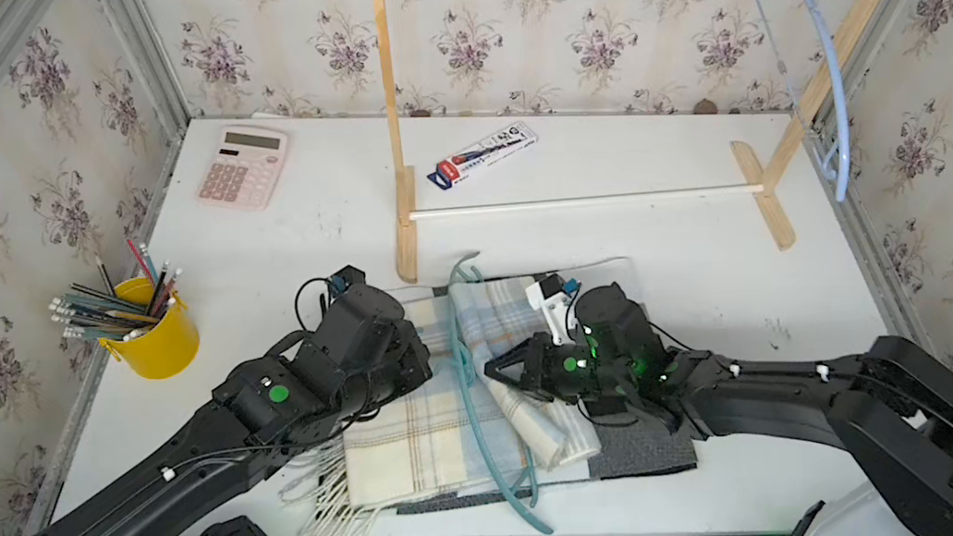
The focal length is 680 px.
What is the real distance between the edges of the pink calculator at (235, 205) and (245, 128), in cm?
13.5
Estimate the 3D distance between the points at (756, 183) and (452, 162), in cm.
50.7
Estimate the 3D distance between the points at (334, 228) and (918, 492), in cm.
83.1
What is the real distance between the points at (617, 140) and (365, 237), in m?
0.475
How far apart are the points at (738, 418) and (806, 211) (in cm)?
60.4
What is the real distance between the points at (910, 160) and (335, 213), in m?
0.912
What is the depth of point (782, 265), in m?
1.041
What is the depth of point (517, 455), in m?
0.830
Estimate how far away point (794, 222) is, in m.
1.085
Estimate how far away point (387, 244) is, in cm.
106.1
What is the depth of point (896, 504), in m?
0.476
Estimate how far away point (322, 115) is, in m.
1.261
